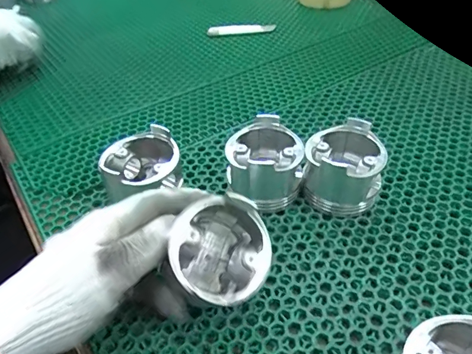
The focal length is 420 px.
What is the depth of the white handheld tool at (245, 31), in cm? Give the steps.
Opposite edges: (207, 32), (276, 27)
Physical span across the line of sight ≈ 11.3 cm
Apparent span = √((276 − 207)² + (32 − 27)²) = 69 px
Depth = focal length × physical span ÷ apparent span = 420 × 11.3 ÷ 69 = 68.8 cm
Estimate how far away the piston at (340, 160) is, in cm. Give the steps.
Opposite edges: (348, 117), (348, 216)
Physical span across the line of sight ≈ 9.0 cm
Apparent span = 216 − 117 = 99 px
Depth = focal length × physical span ÷ apparent span = 420 × 9.0 ÷ 99 = 38.2 cm
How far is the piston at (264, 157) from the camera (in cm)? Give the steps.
Opposite edges: (264, 113), (264, 212)
Physical span across the line of sight ≈ 9.1 cm
Apparent span = 212 − 113 = 99 px
Depth = focal length × physical span ÷ apparent span = 420 × 9.1 ÷ 99 = 38.6 cm
